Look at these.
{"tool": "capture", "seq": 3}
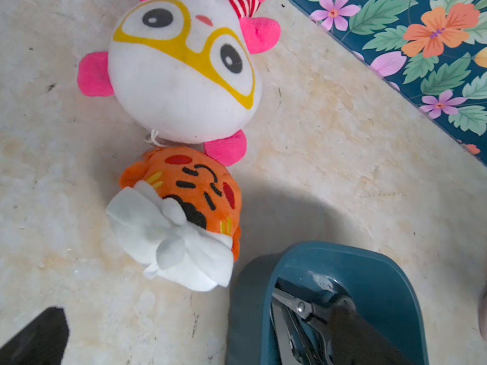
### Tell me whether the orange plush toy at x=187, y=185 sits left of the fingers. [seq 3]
yes

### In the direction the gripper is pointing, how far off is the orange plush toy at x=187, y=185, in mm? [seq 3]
100mm.

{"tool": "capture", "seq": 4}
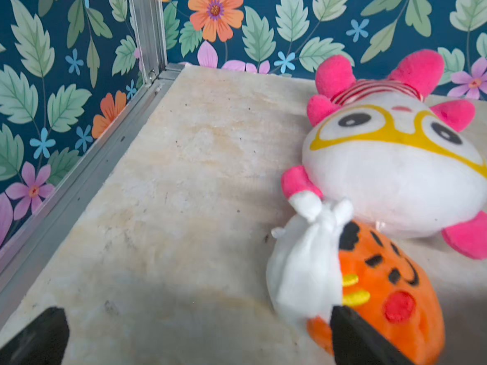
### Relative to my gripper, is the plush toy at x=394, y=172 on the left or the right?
Right!

